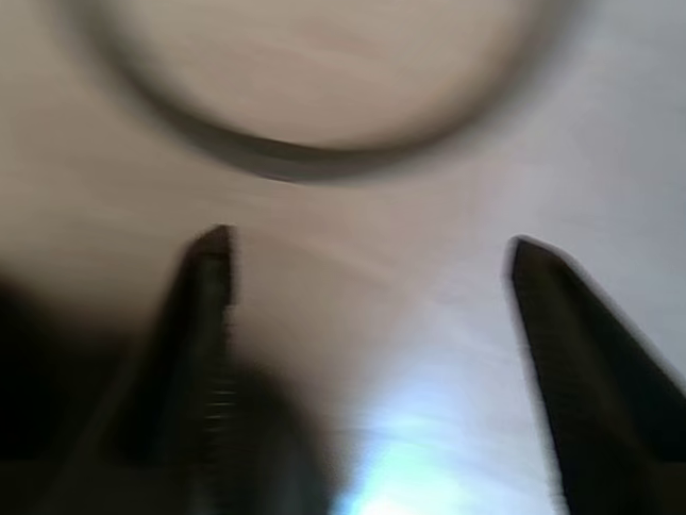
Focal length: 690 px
- Is the surface at (x=329, y=463) at less than 50 centimeters from the camera?
- no
- What's the distance between the surface at (x=452, y=10) and the surface at (x=329, y=463)? Use centimeters. A rough figure will do. Tell me briefly.
- Close to 53 centimeters.
- The surface at (x=320, y=376) and the surface at (x=102, y=32): which of them is farther from the lens? Answer in a sentence.
- I think the surface at (x=320, y=376).
- Which is the more faraway one, the surface at (x=598, y=118) or the surface at (x=452, y=10)? Answer in a sentence.
- My answer is the surface at (x=598, y=118).
- Please give distance of the surface at (x=598, y=118) from the surface at (x=669, y=75). Use centimeters. A rough figure will do. Tell me briefly.
- ~4 centimeters
- What depth would a depth sensor at the camera report for the surface at (x=669, y=75)? Use centimeters. A rough figure will do. Answer in a sentence.
- That's 38 centimeters.
